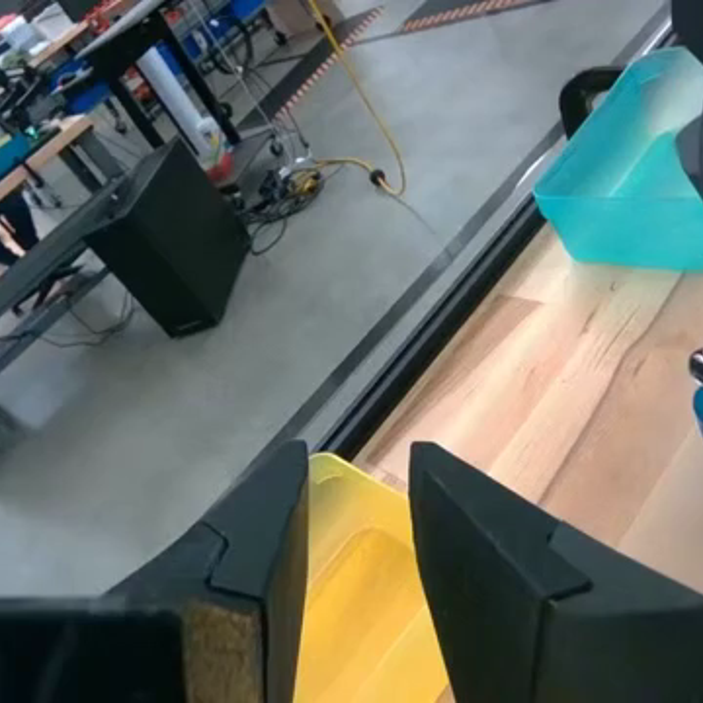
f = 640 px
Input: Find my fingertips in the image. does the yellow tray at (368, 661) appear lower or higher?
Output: Lower.
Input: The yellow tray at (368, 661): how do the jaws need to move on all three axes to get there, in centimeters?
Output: Right 2.5 cm / down 21.8 cm / forward 17.1 cm.
